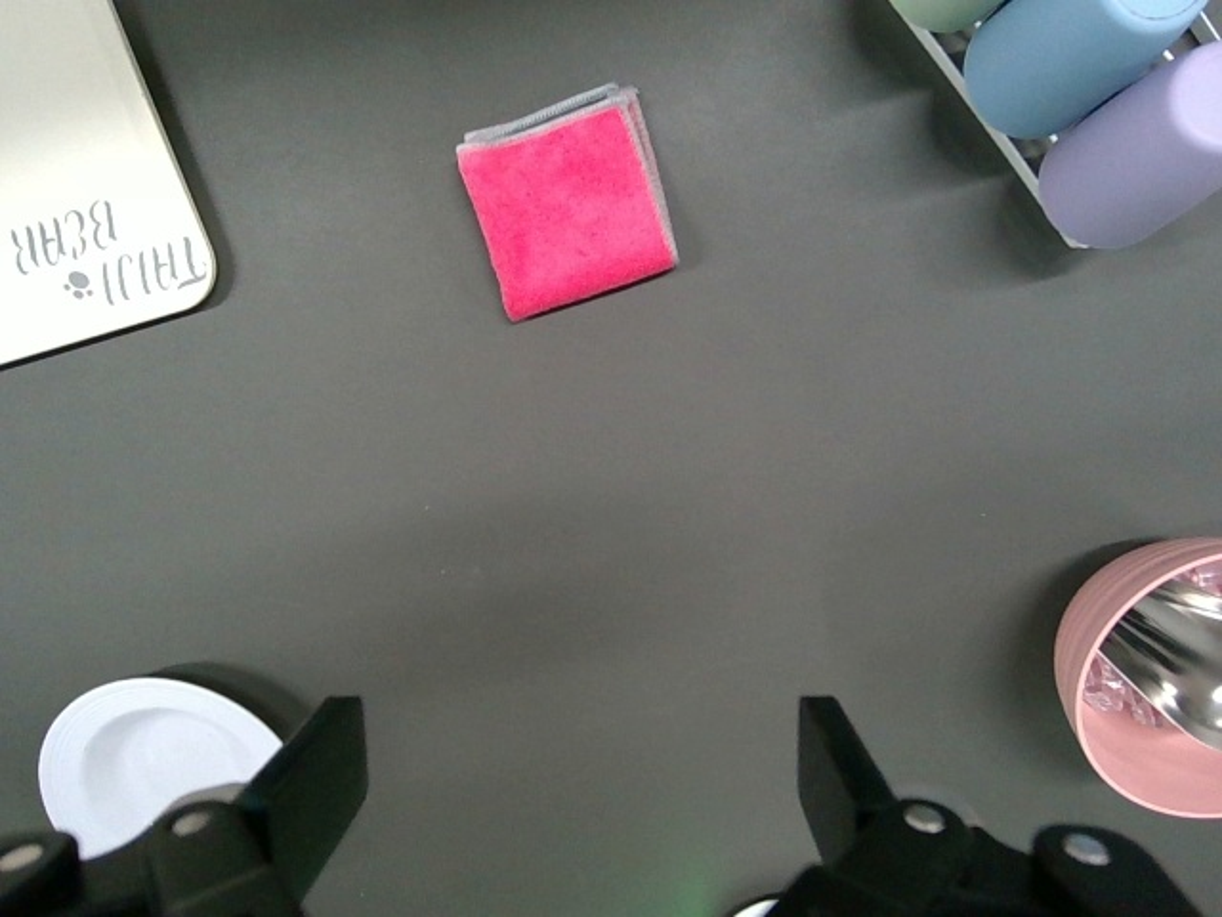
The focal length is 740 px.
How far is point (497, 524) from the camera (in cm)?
55.7
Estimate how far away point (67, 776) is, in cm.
60.1
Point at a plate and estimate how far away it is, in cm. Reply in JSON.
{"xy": [134, 746], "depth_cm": 61.3}
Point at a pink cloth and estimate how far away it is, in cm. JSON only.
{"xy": [562, 180], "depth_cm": 47.2}
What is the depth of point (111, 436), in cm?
55.2
